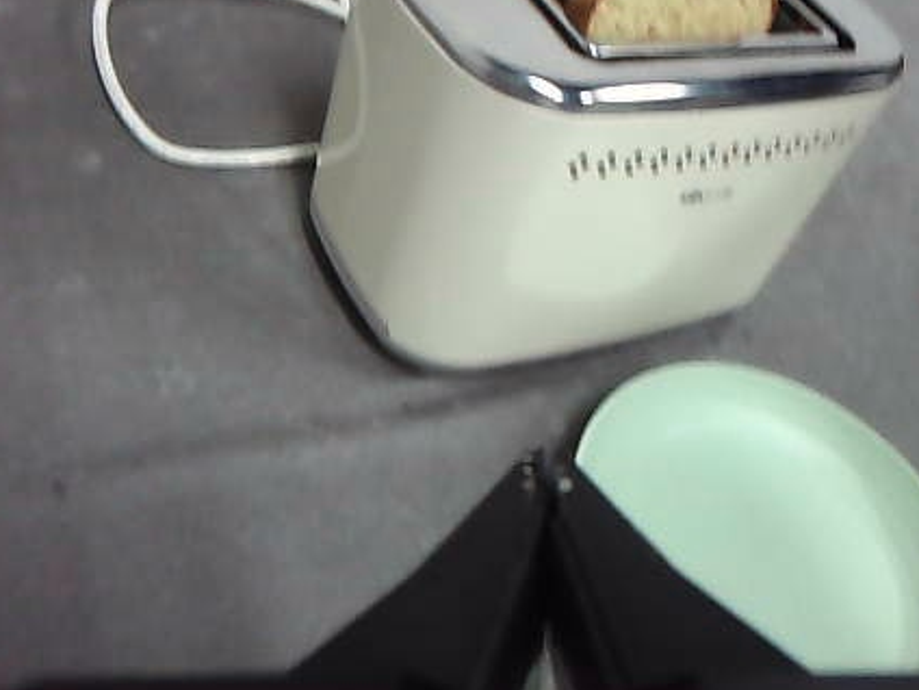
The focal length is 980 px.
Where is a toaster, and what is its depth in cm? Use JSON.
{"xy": [536, 192], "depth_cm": 38.5}
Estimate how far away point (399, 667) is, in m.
0.079
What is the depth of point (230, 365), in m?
0.447
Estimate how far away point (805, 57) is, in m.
0.431
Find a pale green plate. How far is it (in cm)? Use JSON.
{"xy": [761, 489], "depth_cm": 48.3}
